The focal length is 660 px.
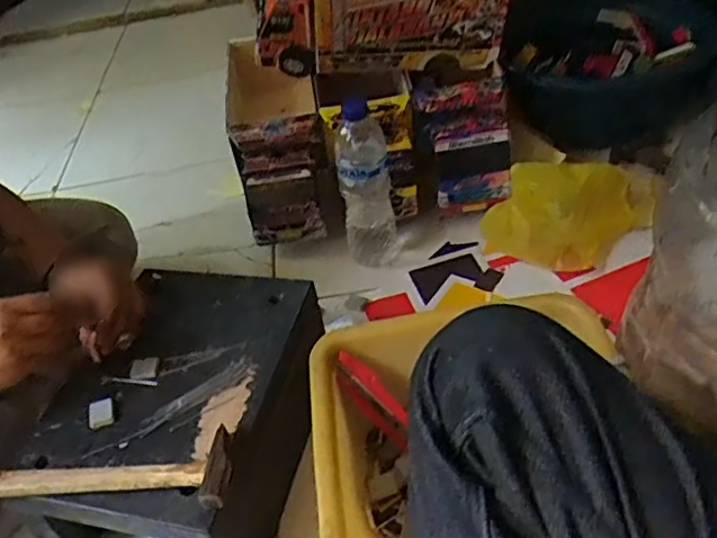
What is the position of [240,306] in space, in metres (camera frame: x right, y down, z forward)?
(-0.121, 0.038, 0.671)

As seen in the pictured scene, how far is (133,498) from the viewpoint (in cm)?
51.1

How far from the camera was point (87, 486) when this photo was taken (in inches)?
20.25

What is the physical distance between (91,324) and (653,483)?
49.7 cm

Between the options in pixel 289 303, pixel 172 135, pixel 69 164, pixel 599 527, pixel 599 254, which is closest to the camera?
pixel 599 527

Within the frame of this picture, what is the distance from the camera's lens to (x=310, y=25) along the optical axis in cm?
87.4

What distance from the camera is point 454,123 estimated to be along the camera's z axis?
2.897 ft

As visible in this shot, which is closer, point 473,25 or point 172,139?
point 473,25

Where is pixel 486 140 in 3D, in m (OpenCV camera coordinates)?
(0.165, -0.166, 0.859)

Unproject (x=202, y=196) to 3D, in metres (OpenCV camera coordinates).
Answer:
(-0.268, -0.125, 1.125)

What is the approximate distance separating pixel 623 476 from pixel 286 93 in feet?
2.579

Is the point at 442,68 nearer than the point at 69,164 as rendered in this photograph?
Yes

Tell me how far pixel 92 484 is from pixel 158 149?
74.1cm

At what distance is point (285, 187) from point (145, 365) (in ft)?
1.128

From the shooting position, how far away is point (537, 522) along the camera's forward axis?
369mm

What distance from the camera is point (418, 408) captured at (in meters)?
0.408

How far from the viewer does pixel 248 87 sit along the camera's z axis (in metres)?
1.017

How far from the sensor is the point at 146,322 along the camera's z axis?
0.644 m

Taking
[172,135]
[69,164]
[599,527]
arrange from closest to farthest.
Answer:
[599,527]
[172,135]
[69,164]

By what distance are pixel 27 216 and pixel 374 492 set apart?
476 millimetres

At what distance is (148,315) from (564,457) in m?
0.429

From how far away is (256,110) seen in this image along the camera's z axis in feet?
3.444
